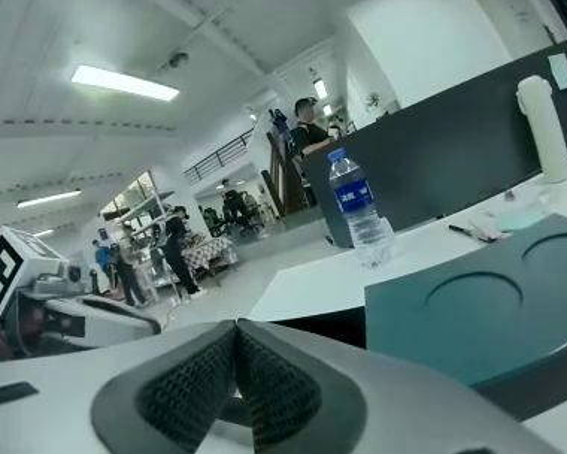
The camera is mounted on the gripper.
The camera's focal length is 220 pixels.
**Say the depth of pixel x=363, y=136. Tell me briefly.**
The depth is 451 millimetres.

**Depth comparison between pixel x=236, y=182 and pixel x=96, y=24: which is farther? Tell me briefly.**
Pixel x=236, y=182, by depth.

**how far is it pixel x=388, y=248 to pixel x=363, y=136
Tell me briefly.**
About 231 millimetres, straight-line.

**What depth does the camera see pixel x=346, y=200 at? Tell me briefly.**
It's 406 millimetres away.

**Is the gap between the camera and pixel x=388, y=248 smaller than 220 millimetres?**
No.

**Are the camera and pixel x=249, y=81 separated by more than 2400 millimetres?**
Yes.

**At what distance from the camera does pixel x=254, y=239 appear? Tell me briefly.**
Roughly 3761 millimetres.

